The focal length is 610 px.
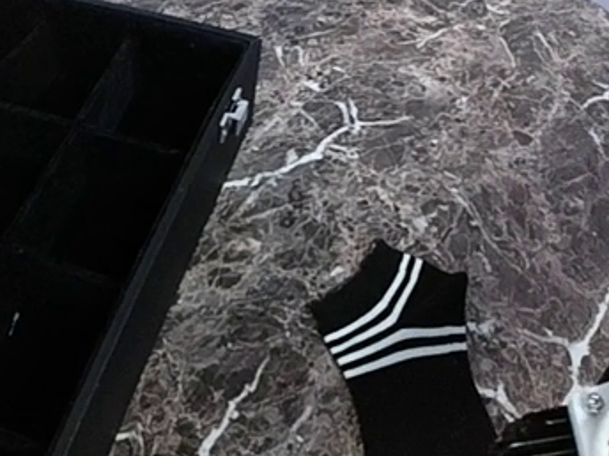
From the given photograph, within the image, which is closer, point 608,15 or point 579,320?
point 579,320

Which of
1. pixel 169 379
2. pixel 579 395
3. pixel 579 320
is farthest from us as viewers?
pixel 579 320

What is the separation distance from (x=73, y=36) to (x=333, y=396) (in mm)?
284

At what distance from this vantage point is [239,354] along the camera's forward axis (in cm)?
32.3

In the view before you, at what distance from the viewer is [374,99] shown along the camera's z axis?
0.453 m

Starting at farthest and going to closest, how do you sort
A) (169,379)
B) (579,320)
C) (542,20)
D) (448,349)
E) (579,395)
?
(542,20)
(579,320)
(448,349)
(169,379)
(579,395)

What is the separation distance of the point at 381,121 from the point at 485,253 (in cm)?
12.6

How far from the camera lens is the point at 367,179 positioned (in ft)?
1.336

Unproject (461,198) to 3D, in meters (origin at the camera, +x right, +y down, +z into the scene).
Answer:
(0.108, -0.020, 0.411)

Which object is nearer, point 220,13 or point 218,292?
point 218,292

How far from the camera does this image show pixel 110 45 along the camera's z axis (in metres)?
0.374

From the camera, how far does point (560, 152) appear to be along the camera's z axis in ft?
1.494

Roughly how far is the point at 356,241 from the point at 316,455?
0.449 feet

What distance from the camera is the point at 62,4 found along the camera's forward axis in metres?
0.359

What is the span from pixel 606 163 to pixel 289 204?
27.2 cm

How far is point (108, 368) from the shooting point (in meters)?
0.240

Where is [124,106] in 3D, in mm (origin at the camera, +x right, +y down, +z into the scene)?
(-121, -82, 392)

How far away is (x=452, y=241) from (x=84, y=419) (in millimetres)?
258

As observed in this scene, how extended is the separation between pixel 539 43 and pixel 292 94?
267 mm

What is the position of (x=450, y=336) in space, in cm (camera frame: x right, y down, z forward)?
(8.5, 6.3, 34.4)

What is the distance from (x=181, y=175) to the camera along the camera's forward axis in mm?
292

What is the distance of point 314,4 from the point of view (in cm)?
51.5

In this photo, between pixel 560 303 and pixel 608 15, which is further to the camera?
pixel 608 15
